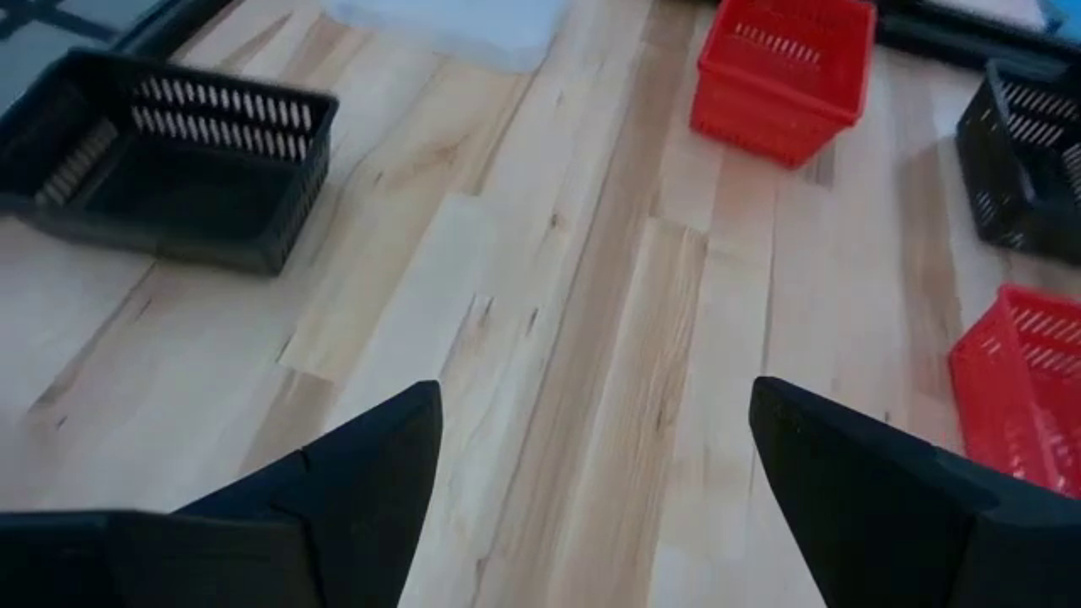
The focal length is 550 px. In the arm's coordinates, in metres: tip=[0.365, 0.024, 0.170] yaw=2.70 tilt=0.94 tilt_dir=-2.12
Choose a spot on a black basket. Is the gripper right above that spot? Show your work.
Black basket: at (1004, 141)
Spot straight below the gripper: (513, 554)
Gap right in the picture ≈ 0.340 m
Gap up in the picture ≈ 0.271 m
Picture right, in the arm's axes = (cos(yaw), sin(yaw)) = (cos(2.70), sin(2.70)) = (-0.904, 0.427)
Picture up, in the arm's axes = (-sin(yaw), cos(yaw)) = (-0.427, -0.904)
Move = gap right × picture right + gap up × picture up = 0.340 × (-0.904, 0.427) + 0.271 × (-0.427, -0.904) = (-0.423, -0.100) m
Goal = tip + move = (0.365, 0.024) + (-0.423, -0.100) = (-0.058, -0.076) m
Distance to move = √((-0.423)² + (-0.100)²) = 0.435 m
Lined up (within 0.02 m)? 0.435 ≥ 0.02, so no
